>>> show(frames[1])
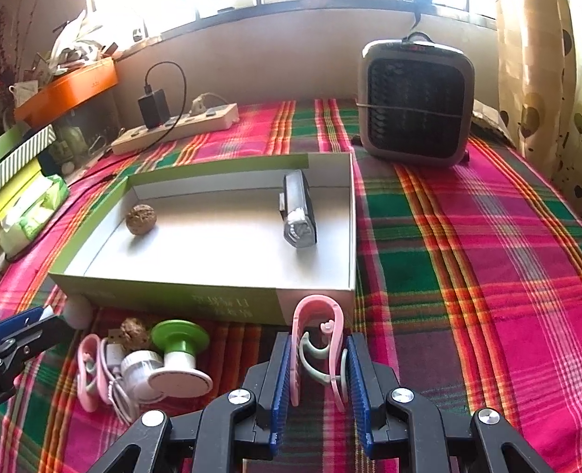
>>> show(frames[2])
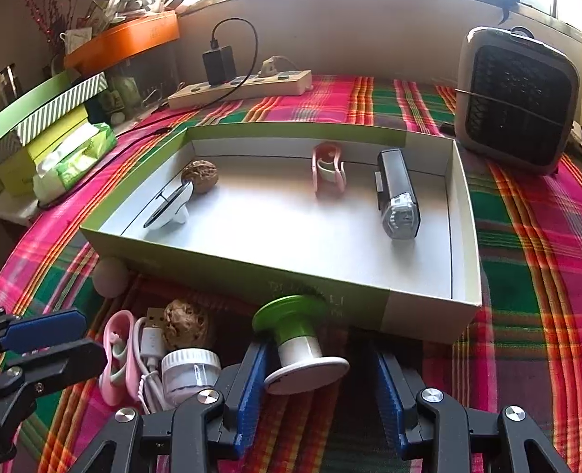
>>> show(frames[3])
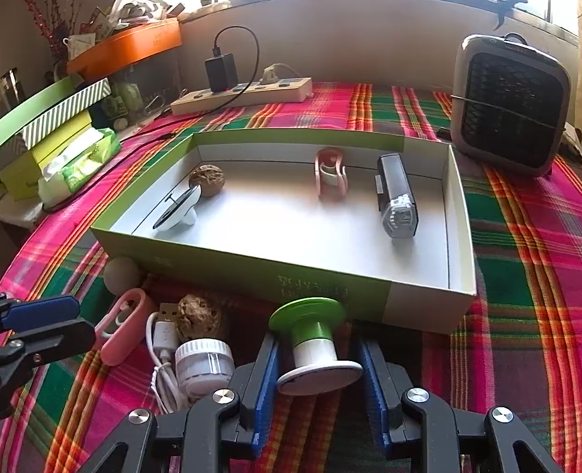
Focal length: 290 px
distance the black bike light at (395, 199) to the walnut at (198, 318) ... 12.5 centimeters
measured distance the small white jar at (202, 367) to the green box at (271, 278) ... 5.2 centimeters
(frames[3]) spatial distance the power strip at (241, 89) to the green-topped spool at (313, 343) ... 45.0 centimeters
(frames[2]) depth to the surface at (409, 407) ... 6.5 centimeters
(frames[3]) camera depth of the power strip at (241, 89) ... 43.2 centimeters
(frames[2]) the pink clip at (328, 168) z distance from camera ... 20.7 centimeters
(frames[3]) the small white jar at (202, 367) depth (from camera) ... 10.4 centimeters
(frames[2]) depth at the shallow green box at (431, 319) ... 10.1 centimeters
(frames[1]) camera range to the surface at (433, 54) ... 20.2 centimeters
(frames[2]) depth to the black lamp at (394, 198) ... 15.0 centimeters
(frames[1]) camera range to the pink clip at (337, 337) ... 10.7 centimeters
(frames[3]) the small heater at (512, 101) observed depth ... 17.8 centimeters
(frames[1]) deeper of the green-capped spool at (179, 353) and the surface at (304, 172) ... the surface at (304, 172)
